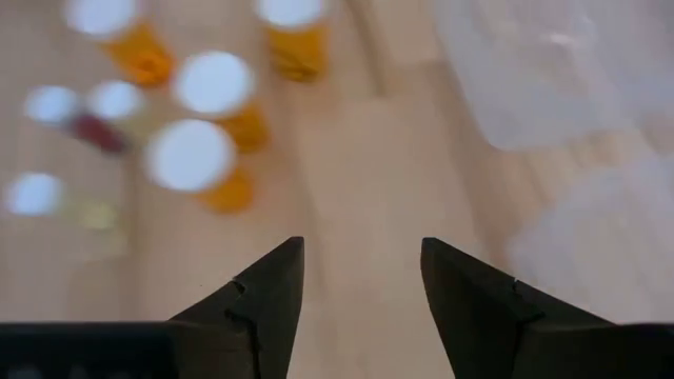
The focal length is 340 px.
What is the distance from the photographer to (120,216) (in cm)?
25.8

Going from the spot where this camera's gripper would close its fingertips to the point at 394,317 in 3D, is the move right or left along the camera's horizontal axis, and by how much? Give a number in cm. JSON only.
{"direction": "right", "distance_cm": 2.9}

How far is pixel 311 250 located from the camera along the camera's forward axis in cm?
24.2

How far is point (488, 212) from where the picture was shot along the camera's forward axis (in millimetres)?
243

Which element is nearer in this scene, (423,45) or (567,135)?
(567,135)

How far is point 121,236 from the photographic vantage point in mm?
253

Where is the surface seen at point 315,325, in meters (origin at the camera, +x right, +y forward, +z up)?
(-0.012, 0.227, -0.089)

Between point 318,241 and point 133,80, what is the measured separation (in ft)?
0.694

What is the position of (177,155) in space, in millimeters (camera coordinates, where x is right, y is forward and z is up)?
(-91, 198, 21)

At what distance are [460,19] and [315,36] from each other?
0.141 metres

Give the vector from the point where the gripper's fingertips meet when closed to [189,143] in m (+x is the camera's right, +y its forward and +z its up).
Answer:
(-0.095, 0.090, 0.047)

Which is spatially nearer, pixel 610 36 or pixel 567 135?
pixel 567 135

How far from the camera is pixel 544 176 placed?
24.8 centimetres

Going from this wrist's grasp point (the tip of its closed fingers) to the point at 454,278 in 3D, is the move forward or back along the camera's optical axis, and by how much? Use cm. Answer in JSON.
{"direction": "back", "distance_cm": 2.7}

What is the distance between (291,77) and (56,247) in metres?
0.222

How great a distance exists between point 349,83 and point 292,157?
0.079 metres

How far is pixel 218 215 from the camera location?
0.831ft

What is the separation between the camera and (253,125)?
0.795ft

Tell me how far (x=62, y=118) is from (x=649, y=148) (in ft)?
1.348

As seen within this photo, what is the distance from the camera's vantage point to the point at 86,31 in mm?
233

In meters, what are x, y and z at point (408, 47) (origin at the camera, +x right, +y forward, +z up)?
(0.063, 0.290, 0.123)

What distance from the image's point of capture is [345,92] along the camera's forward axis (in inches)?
11.05

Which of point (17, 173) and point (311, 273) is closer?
point (311, 273)

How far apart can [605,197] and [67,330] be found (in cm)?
30.2

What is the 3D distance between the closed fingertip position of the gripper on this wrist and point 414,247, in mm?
139
